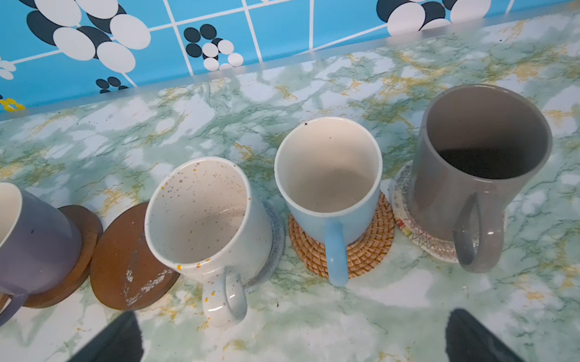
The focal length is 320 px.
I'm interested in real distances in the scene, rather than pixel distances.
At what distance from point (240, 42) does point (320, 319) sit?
1.242ft

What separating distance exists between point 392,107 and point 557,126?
171mm

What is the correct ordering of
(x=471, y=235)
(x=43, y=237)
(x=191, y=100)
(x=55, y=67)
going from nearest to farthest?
1. (x=471, y=235)
2. (x=43, y=237)
3. (x=191, y=100)
4. (x=55, y=67)

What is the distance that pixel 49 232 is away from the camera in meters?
0.324

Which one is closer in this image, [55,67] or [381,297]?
[381,297]

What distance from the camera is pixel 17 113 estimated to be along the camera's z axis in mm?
527

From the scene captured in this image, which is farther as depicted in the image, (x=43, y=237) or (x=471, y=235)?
(x=43, y=237)

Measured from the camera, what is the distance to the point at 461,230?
26.3 cm

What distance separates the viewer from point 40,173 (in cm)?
45.1

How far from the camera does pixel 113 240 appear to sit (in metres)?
0.364

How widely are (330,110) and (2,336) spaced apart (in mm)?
433

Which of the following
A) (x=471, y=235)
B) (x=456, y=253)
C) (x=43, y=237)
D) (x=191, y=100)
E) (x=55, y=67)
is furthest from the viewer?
(x=55, y=67)

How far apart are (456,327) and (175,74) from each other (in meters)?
0.529

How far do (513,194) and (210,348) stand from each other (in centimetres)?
27.5

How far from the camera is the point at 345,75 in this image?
422 millimetres

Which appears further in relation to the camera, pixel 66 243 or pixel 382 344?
pixel 66 243

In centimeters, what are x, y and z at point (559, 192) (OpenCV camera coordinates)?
(25.8, 1.0, 30.2)

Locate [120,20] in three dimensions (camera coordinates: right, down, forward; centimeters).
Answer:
(-24.5, -21.9, 43.4)

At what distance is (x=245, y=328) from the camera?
30.6 cm

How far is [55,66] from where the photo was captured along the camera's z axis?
49.5 centimetres

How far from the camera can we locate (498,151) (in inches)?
10.33

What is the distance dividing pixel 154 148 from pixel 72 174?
0.396 feet

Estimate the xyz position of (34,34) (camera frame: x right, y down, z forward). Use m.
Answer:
(-0.379, -0.205, 0.449)
